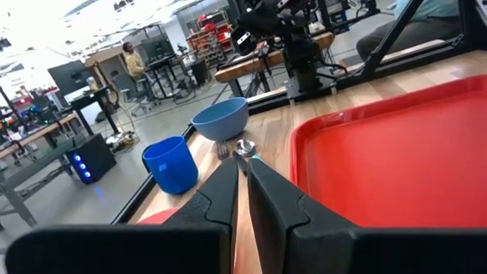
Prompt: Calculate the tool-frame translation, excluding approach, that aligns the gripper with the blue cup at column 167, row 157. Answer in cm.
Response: Move the gripper 11.0 cm to the left and 17.2 cm down.

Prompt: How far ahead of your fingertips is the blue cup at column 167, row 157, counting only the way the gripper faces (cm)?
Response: Around 35.4 cm to go.

